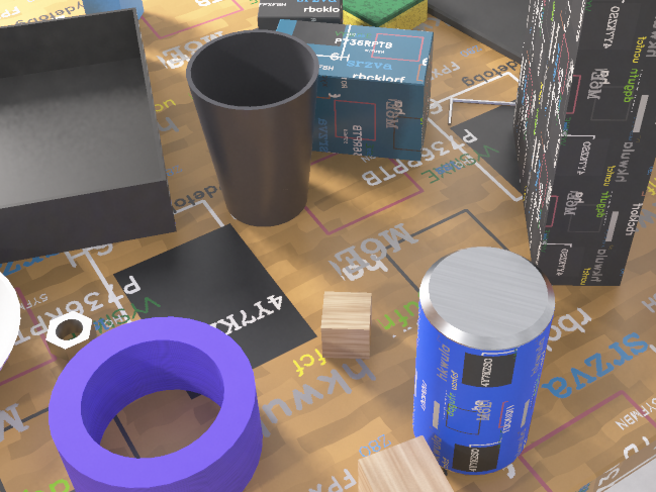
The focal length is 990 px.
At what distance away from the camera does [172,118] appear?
0.767 m

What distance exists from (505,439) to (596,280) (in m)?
0.159

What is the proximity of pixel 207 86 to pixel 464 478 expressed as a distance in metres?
0.299

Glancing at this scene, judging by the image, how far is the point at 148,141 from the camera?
744 millimetres

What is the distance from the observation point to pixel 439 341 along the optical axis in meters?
0.472

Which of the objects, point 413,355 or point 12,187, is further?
point 12,187

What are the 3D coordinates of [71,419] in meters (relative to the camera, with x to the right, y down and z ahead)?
(-0.134, 0.091, 0.523)

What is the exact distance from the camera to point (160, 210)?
2.184 feet

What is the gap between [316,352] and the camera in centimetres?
60.8

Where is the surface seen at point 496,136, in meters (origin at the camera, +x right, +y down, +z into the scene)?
(0.127, -0.082, 0.741)

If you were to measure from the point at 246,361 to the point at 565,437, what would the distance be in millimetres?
187

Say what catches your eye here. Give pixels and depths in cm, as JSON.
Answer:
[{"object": "nut", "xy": [69, 327], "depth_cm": 62.0}, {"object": "can", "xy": [480, 357], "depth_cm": 46.3}, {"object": "cube", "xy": [346, 325], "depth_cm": 58.5}, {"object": "box", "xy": [369, 88], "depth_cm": 68.3}]

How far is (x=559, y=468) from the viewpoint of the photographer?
54.6 centimetres

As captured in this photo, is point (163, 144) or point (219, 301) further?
point (163, 144)

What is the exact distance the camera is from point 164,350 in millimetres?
564

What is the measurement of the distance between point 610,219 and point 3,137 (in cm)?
44.9

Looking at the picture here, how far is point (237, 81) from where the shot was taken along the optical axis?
26.28 inches
